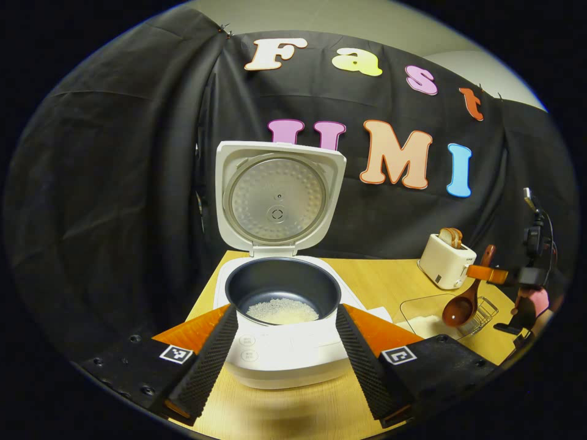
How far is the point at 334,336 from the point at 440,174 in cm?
85.7

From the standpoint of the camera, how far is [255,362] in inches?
5.13

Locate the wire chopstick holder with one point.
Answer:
(481, 308)

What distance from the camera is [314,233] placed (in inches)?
15.61

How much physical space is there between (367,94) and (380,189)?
17.69 inches

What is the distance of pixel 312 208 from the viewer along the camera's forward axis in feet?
1.22

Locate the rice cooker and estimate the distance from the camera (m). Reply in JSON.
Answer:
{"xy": [280, 318], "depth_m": 0.333}

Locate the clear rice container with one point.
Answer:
(424, 311)

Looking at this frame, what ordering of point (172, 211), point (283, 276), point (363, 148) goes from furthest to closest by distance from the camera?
point (363, 148), point (172, 211), point (283, 276)

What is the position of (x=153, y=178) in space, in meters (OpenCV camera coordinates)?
(-0.426, -0.147, 0.475)

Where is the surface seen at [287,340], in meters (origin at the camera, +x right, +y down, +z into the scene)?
(-0.006, 0.138, 0.162)

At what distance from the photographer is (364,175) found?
69.4 cm

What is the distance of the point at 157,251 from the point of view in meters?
0.52

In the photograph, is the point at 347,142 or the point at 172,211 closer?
the point at 172,211

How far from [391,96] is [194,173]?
865 millimetres

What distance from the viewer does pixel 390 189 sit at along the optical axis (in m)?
0.70

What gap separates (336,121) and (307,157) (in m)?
0.46

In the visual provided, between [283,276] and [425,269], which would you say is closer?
[283,276]

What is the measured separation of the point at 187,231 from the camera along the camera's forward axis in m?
0.64

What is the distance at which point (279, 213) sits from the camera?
1.195 feet
